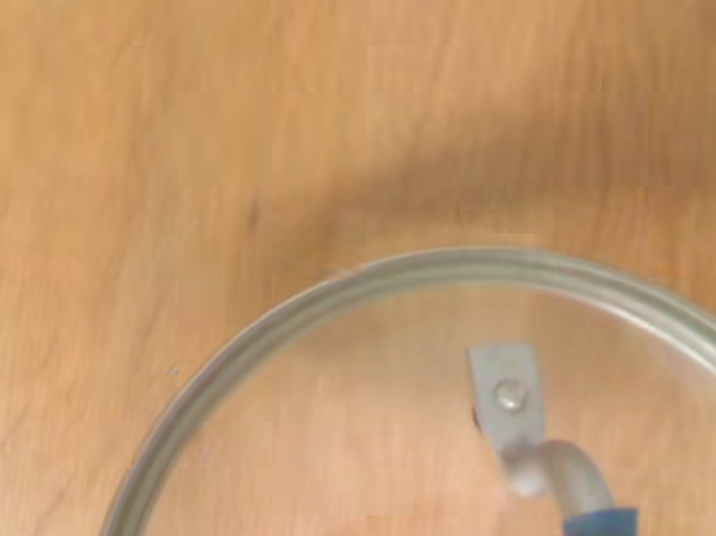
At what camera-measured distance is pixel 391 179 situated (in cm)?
21.4

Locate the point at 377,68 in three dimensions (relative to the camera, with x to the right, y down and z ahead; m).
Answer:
(0.005, -0.048, 0.210)

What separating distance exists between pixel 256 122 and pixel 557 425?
0.108 m

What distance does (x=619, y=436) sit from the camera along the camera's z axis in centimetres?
22.7

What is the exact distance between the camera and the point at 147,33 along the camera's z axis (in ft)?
0.680

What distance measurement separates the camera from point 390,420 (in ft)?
0.733

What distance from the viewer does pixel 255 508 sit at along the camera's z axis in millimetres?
226

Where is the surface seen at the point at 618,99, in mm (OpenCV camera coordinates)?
(63, -41, 213)

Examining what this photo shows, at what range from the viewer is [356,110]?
0.694 feet

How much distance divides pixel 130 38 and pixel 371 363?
0.097 meters

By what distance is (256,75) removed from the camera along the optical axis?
8.25 inches

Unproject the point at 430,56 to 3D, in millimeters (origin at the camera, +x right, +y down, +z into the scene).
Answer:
(17, -51, 211)

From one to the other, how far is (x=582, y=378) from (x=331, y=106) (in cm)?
9.3

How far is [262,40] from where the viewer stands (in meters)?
0.209

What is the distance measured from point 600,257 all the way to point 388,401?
6.4 cm

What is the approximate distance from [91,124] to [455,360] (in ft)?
0.344

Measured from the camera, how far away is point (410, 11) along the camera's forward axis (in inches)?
8.23
